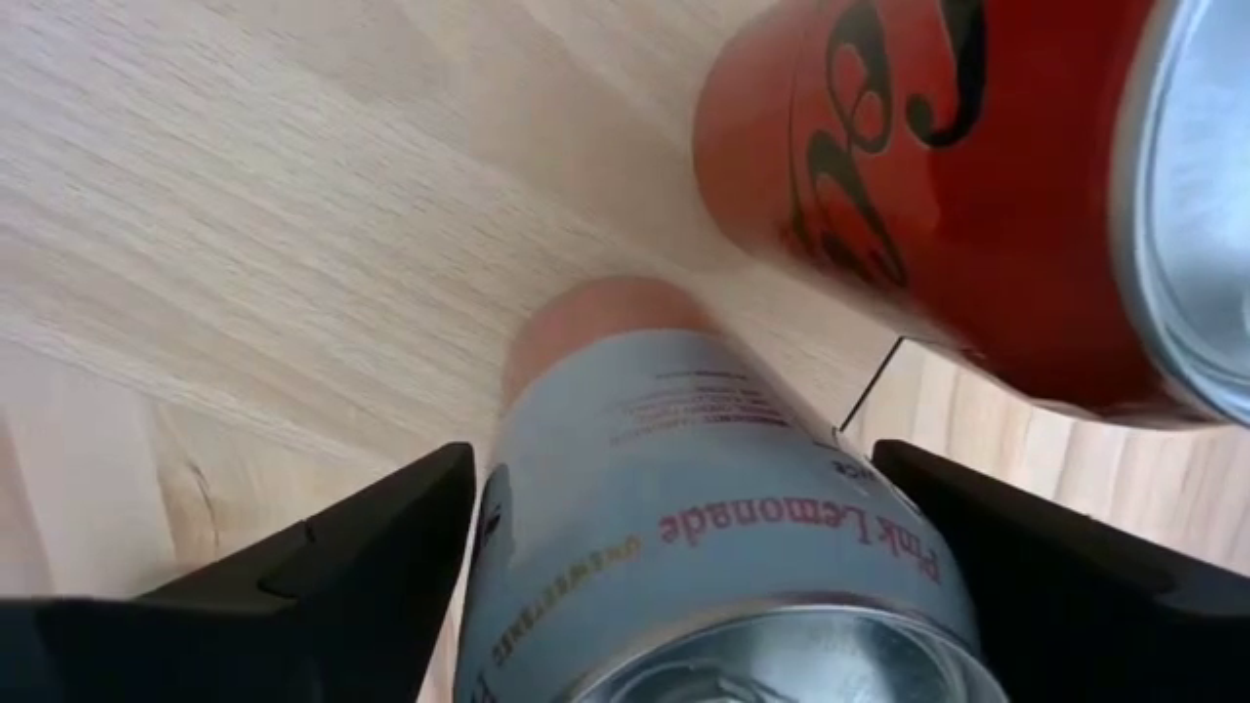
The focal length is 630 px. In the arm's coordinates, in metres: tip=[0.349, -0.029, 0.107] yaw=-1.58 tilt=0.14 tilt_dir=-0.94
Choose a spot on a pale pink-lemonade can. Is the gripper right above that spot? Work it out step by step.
Pale pink-lemonade can: pixel (723, 528)
Where the gripper would land: (681, 462)
Error right in the picture: about -0.003 m
Error up in the picture: about 0.010 m (as if seen from straight overhead; perspective puts the point's pixel below the landing spot)
Picture right, in the arm's axes = (cos(yaw), sin(yaw)) = (cos(-1.58), sin(-1.58)) = (-0.009, -1.000)
Picture up, in the arm's axes = (-sin(yaw), cos(yaw)) = (1.000, -0.009)
Move = error right * picture right + error up * picture up = -0.003 * (-0.009, -1.000) + 0.010 * (1.000, -0.009) = (0.010, 0.003) m
New position = tip + move = (0.349, -0.029) + (0.010, 0.003) = (0.359, -0.026) m
Distance to move = sqrt(0.010^2 + 0.003^2) = 0.010 m
Lined up (within 0.02 m)? 0.010 < 0.02, so yes
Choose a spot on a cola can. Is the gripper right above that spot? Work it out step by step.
Cola can: pixel (938, 176)
Where the gripper would land: (681, 462)
Error right in the picture: about 0.020 m
Error up in the picture: about 0.047 m
Picture right, in the arm's axes = (cos(yaw), sin(yaw)) = (cos(-1.58), sin(-1.58)) = (-0.009, -1.000)
Picture up, in the arm's axes = (-sin(yaw), cos(yaw)) = (1.000, -0.009)
Move = error right * picture right + error up * picture up = 0.020 * (-0.009, -1.000) + 0.047 * (1.000, -0.009) = (0.047, -0.020) m
New position = tip + move = (0.349, -0.029) + (0.047, -0.020) = (0.396, -0.049) m
Distance to move = sqrt(0.047^2 + (-0.020)^2) = 0.051 m
Lined up (within 0.02 m)? 0.051 >= 0.02, so no
